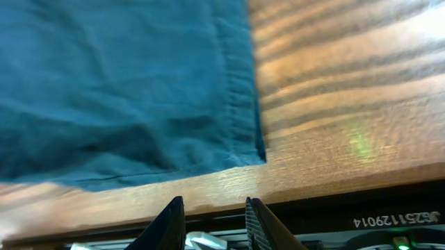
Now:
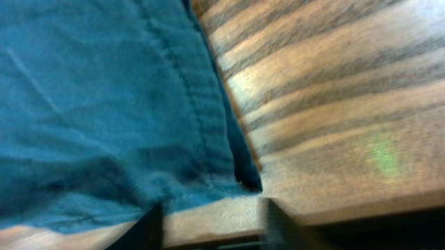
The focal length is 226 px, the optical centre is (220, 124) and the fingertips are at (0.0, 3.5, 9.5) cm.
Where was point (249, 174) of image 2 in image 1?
[260, 146]
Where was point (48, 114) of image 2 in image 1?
[102, 83]
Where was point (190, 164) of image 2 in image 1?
[216, 133]
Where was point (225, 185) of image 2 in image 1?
[244, 150]
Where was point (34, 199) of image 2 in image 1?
[71, 158]
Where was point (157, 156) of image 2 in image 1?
[188, 125]
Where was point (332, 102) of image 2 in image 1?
[331, 92]
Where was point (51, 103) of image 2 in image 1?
[108, 74]
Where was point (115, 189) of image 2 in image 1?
[143, 154]
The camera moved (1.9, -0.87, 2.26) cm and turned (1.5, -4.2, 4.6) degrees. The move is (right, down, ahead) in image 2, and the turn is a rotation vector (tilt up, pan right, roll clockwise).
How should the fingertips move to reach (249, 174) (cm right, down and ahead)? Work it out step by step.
Same point in image 1: (260, 146)
Lens distortion: small
Corrected for the turn = (260, 146) rotated by (-1.5, 4.2, -4.6) degrees = (279, 148)
Disparity in x = 279 - 249 = 30 px
Pixels from centre = 279 - 220 = 59 px
Depth = (focal length · move right - pixels from centre · move ahead) / disparity = (226 · 1.9 - 59 · 2.26) / 30 = (429.4 - 133.34) / 30 = 296.06 / 30 = 9.9 cm
Right of the camera = (x - centre x) · depth / focal length = (249 - 220) · 9.9 / 226 = 1.3 cm
Down from the camera = (y - centre y) · depth / focal length = (174 - 124) · 9.9 / 226 = 2.2 cm
Offset = (right, down, depth) - fingertips = (1.3, 2.2, 9.9) - (0.0, 3.5, 9.5) = (1.3, -1.3, 0.4) cm
If I closed now, would that point be between the fingertips? maybe
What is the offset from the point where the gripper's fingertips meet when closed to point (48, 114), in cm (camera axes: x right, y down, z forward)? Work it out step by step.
Same point in image 1: (102, 83)
Lens distortion: small
Corrected for the turn = (102, 83) rotated by (-1.5, 4.2, -4.6) degrees = (120, 99)
Disparity in x = 120 - 48 = 72 px
Pixels from centre = 120 - 220 = -100 px
Depth = (focal length · move right - pixels from centre · move ahead) / disparity = (226 · 1.9 - (-100) · 2.26) / 72 = (429.4 - (-226)) / 72 = 655.4 / 72 = 9.1 cm
Right of the camera = (x - centre x) · depth / focal length = (48 - 220) · 9.1 / 226 = -6.9 cm
Down from the camera = (y - centre y) · depth / focal length = (114 - 124) · 9.1 / 226 = -0.4 cm
Offset = (right, down, depth) - fingertips = (-6.9, -0.4, 9.1) - (0.0, 3.5, 9.5) = (-6.9, -3.9, -0.4) cm
If I closed now, would that point be between the fingertips? no
